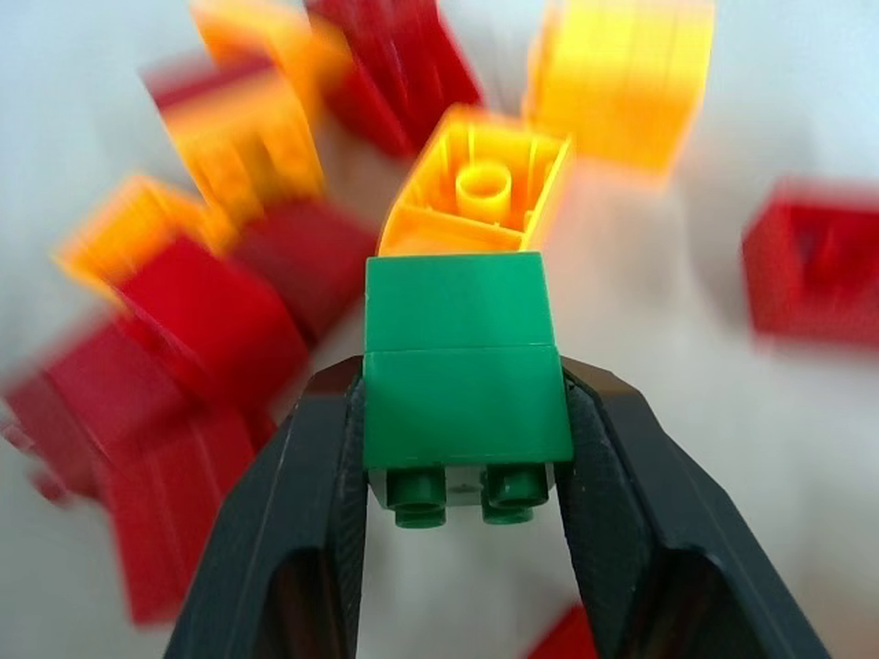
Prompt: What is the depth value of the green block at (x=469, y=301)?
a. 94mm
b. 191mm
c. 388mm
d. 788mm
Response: a.

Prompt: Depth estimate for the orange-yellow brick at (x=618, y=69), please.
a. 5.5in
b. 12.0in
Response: a.

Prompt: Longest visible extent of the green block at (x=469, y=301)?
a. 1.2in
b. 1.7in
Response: a.

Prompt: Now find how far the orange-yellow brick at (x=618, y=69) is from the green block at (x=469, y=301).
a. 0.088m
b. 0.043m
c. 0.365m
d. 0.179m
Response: a.

